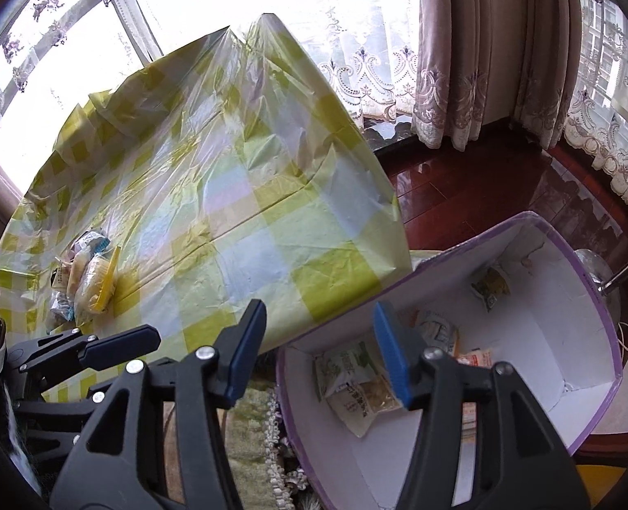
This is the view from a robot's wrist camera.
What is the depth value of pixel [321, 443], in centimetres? 19
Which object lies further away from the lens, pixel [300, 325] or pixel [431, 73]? pixel [431, 73]
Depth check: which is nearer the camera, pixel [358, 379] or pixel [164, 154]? pixel [358, 379]
